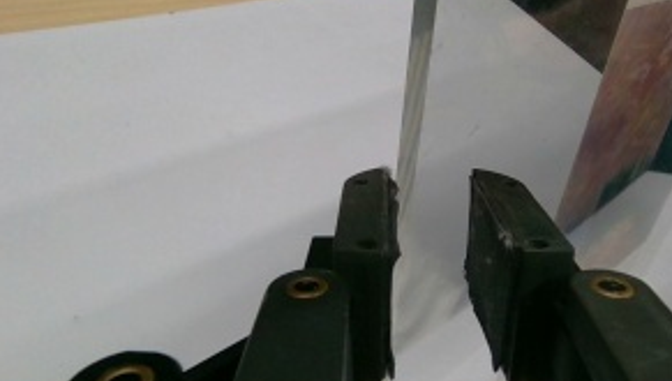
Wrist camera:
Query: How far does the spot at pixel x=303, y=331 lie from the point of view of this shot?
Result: Approximately 2.6 inches.
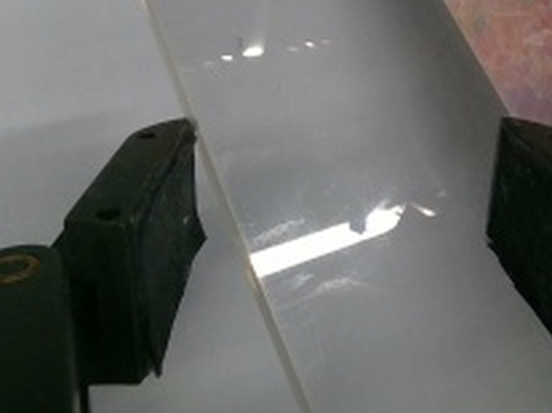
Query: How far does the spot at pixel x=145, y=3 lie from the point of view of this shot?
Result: Approximately 5.2 inches.
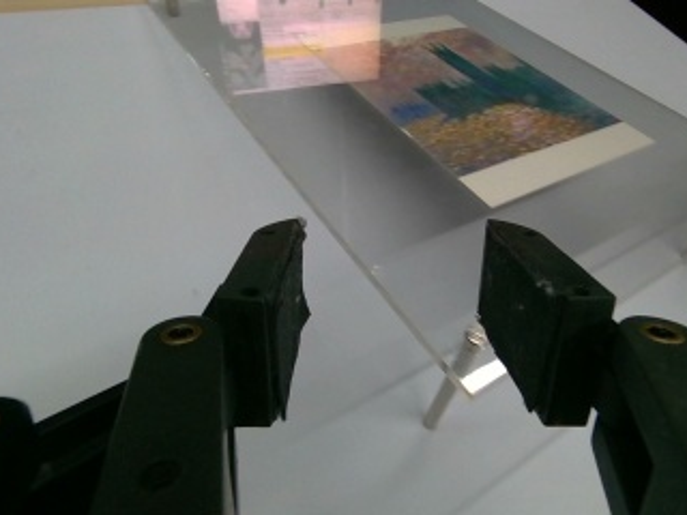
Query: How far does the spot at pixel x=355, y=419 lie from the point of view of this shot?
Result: Approximately 7.5 inches.
